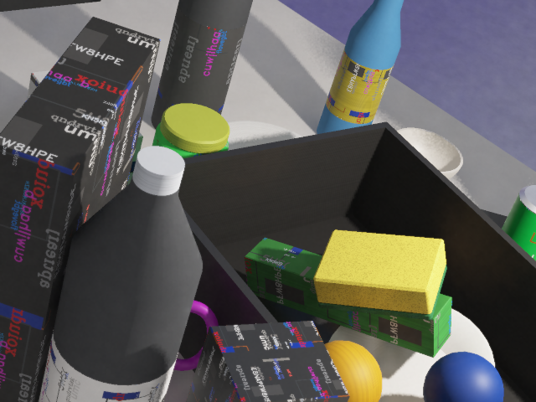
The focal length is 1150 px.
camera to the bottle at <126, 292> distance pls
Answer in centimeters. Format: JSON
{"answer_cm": 72.5}
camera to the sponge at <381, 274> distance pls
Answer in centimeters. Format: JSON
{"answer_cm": 98.2}
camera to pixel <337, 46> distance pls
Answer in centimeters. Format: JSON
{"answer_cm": 157.1}
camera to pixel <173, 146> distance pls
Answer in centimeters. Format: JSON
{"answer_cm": 111.7}
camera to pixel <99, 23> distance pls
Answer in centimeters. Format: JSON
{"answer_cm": 85.9}
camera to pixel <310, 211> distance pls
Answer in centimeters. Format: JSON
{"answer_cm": 121.4}
